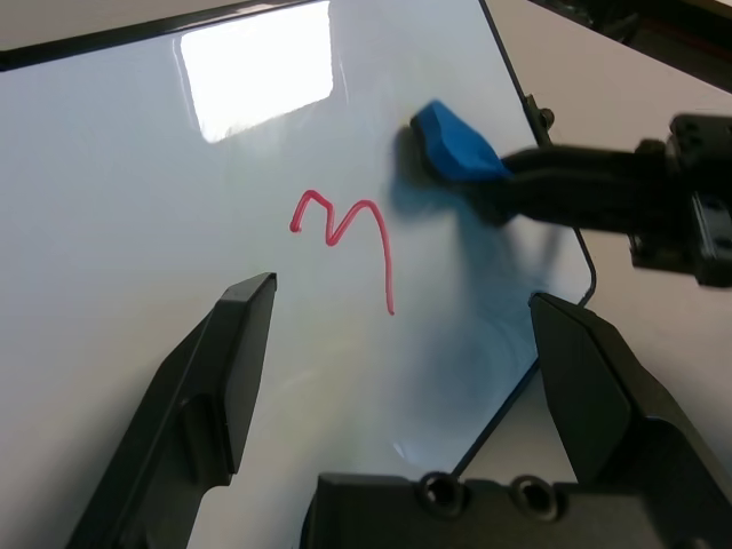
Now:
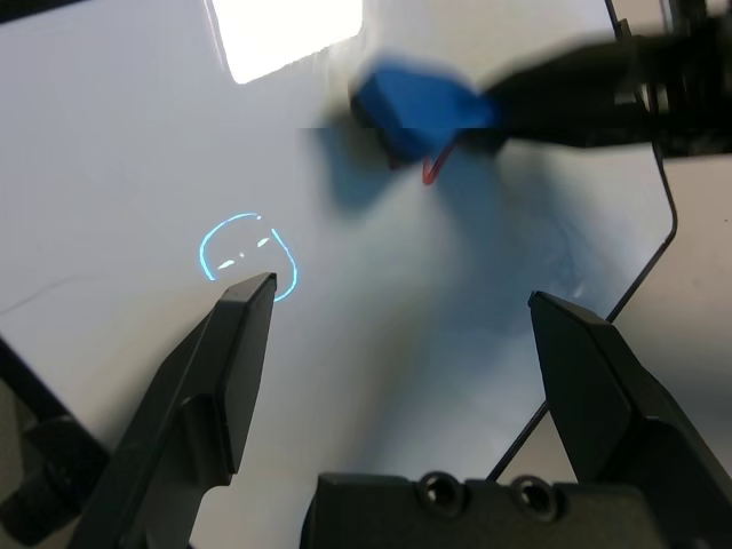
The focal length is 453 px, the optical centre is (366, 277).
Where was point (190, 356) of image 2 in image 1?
on the gripper
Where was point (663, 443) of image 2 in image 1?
on the gripper
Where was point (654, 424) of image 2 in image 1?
on the gripper
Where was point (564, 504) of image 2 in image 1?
on the gripper
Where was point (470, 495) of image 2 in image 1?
on the gripper
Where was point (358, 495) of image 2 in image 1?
on the gripper
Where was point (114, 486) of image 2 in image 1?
on the gripper
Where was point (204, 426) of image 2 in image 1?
on the gripper
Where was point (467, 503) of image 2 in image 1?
on the gripper
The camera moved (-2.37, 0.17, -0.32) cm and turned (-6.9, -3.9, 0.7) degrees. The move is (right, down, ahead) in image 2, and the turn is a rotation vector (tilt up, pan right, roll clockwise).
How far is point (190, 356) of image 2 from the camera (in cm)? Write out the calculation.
Same point in image 1: it moves with the camera, so can't triangulate
Depth by eye ≈ 8.3 cm
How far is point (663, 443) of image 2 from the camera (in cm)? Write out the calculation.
Same point in image 1: it moves with the camera, so can't triangulate
Depth by eye ≈ 7.8 cm
